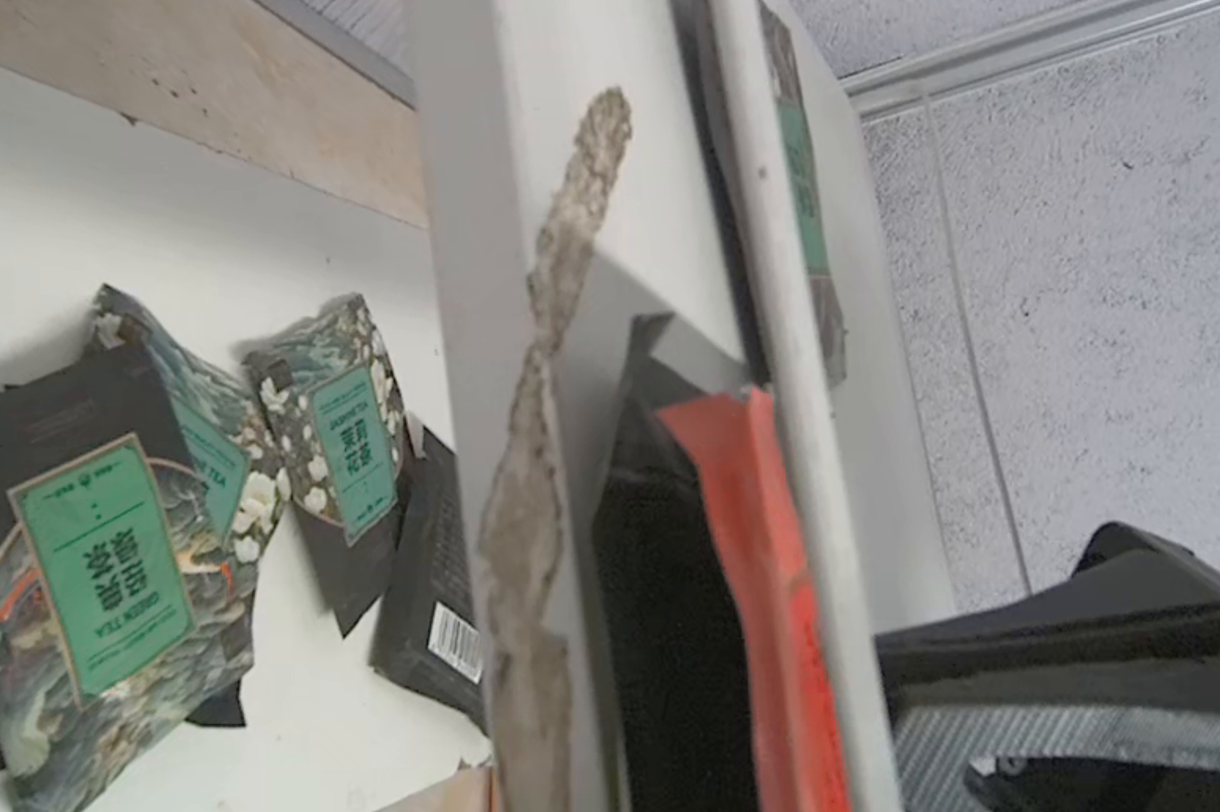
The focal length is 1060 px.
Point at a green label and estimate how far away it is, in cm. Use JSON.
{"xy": [87, 513], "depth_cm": 24.4}
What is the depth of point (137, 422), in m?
0.26
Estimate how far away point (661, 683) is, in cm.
10.6
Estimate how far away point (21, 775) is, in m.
0.22
